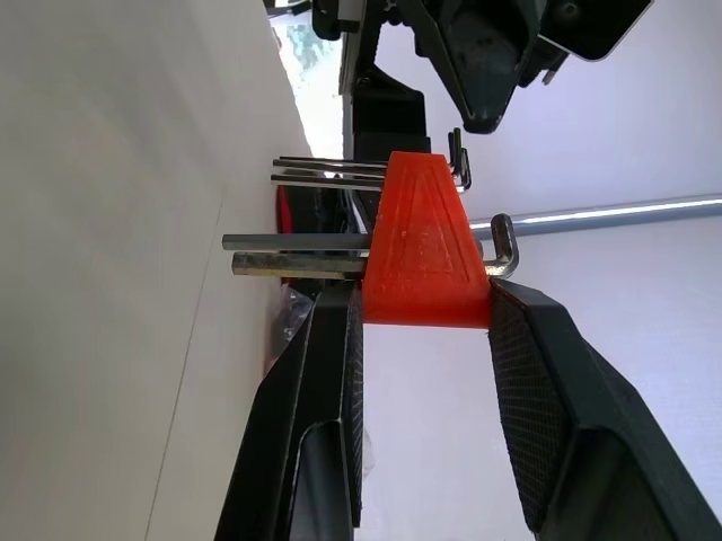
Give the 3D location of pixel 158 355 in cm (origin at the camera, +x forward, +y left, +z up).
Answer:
(29.1, 13.0, -5.7)

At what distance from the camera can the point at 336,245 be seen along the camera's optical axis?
0.111 metres

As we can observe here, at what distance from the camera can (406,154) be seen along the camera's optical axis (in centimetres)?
12.3

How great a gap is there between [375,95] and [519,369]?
11.9 cm

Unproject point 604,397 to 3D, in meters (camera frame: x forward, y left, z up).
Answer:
(0.062, -0.034, -0.018)

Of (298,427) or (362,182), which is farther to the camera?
(362,182)

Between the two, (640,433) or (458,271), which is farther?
(458,271)

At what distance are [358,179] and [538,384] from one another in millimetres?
87

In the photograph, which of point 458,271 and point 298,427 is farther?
point 458,271

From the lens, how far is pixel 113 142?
0.862ft

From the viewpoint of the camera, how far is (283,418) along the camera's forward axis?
0.062 metres

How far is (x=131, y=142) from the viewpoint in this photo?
0.924ft

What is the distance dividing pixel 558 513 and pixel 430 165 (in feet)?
0.283

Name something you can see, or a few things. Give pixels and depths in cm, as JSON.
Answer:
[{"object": "hex key holder", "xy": [426, 242], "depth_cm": 10.2}]

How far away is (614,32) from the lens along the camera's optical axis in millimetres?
131

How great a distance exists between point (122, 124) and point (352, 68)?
18.4 centimetres

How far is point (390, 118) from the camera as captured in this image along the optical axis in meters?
0.164

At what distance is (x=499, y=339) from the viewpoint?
3.46 inches
